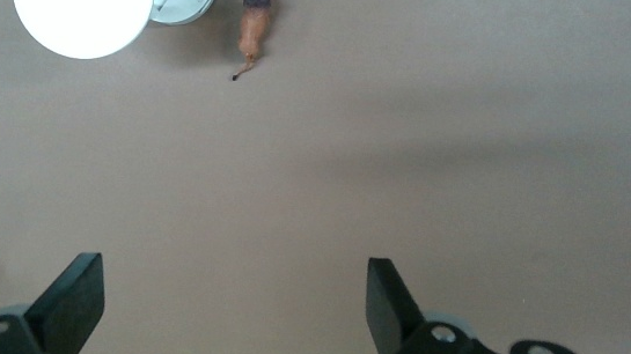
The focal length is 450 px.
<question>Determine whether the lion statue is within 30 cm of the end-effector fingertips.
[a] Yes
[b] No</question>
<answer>[b] No</answer>
